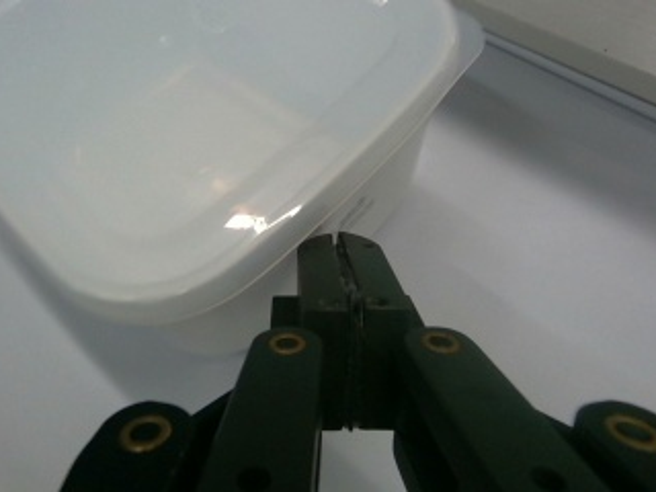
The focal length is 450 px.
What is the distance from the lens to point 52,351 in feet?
0.468

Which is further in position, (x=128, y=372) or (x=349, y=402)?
(x=128, y=372)

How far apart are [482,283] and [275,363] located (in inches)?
3.87

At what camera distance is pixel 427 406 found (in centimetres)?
6.2

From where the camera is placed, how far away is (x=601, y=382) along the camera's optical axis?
132 mm

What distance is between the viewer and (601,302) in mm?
142

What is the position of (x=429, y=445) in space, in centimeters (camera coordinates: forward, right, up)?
(6.4, 1.4, -2.8)

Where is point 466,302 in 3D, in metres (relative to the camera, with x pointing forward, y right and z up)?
(0.144, 0.043, -0.018)

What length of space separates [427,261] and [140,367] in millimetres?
100

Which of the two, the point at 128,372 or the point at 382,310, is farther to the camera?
the point at 128,372

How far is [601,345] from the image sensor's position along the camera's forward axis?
0.137 meters

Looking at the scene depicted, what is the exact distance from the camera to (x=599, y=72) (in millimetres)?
168

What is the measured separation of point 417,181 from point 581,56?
7.6cm

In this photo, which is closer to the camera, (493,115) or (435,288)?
(435,288)

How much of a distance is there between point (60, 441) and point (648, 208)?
0.204 meters

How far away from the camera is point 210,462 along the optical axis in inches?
1.89

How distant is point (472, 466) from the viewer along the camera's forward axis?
5.0cm

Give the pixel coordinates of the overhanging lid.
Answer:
(173,134)
